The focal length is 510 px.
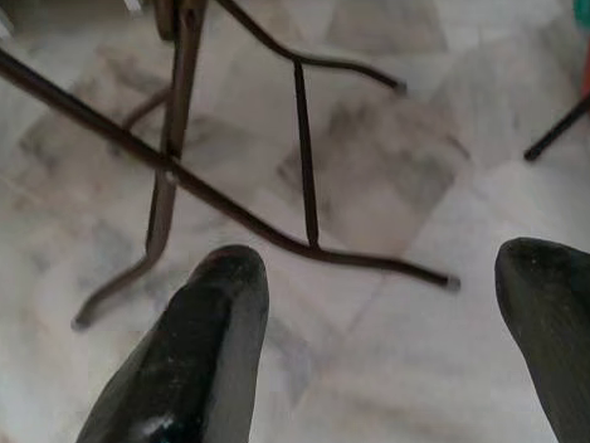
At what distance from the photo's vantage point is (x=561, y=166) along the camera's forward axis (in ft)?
2.791

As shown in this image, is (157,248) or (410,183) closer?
(157,248)

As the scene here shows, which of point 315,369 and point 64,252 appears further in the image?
point 64,252

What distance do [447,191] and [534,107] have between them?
0.826ft

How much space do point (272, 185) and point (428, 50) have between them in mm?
457

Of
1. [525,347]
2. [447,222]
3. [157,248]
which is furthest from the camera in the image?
[447,222]

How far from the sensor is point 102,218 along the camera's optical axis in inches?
39.71

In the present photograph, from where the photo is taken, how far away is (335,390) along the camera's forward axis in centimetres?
72.9

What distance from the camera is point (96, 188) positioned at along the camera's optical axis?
1060 millimetres

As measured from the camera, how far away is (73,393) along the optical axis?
2.705ft

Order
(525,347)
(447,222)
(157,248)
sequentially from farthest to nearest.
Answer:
(447,222), (157,248), (525,347)

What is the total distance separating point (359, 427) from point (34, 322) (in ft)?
1.942

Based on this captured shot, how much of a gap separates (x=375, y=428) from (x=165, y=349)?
691mm

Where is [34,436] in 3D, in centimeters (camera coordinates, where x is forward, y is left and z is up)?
(80.2, 39.8, -32.9)

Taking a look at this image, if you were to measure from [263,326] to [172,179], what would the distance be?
493 mm

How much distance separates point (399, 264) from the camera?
0.727 metres

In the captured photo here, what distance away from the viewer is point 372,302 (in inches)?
31.04

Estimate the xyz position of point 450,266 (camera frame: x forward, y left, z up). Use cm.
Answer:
(79.4, -24.7, -7.1)

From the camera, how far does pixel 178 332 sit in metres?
0.067

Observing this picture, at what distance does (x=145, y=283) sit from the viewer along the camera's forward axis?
2.953 feet

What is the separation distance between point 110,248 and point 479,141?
708 mm

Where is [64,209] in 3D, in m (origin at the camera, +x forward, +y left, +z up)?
(1.047, 0.458, 0.024)

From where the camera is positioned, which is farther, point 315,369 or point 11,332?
point 11,332
